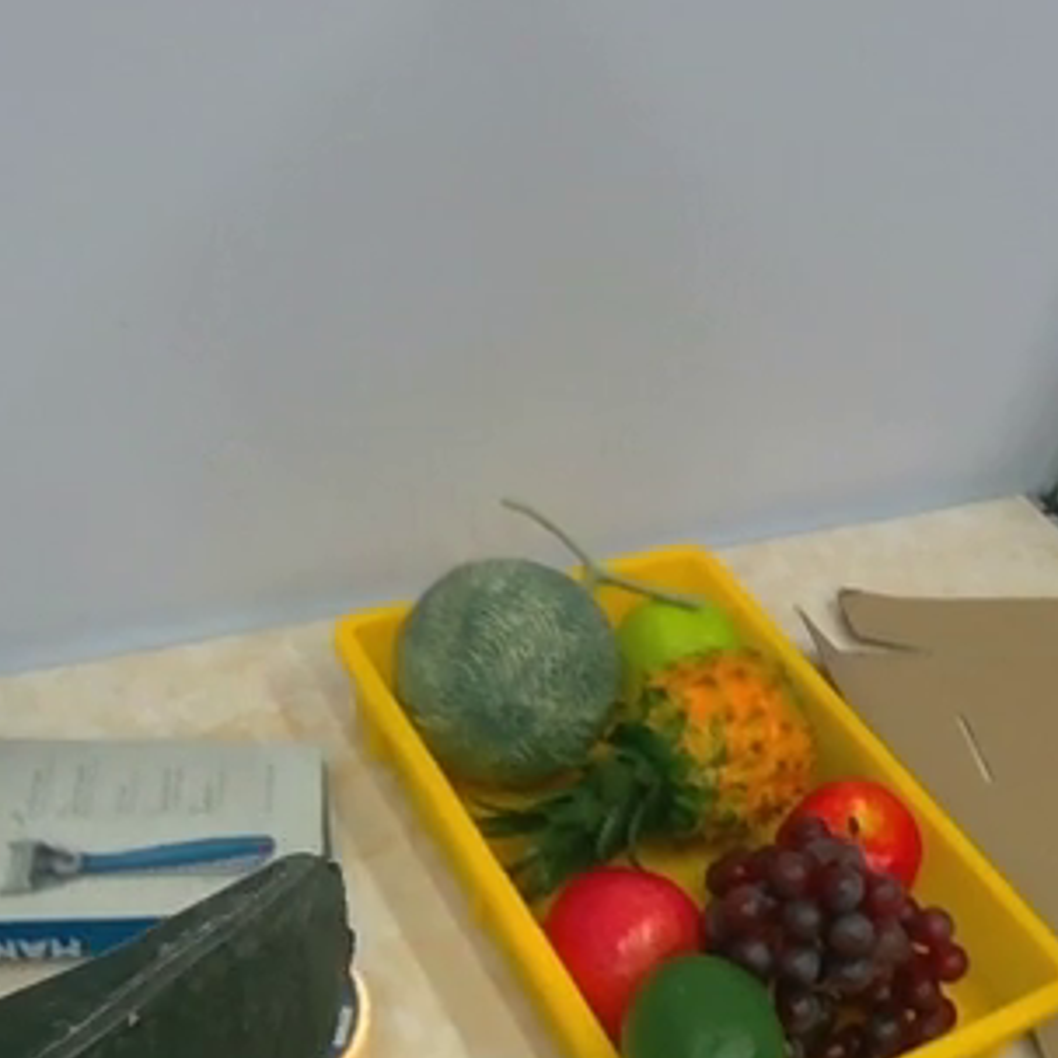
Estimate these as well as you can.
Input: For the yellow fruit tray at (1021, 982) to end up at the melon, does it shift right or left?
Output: left
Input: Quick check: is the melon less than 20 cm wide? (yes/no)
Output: yes
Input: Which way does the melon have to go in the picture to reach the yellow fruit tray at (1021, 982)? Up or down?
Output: down
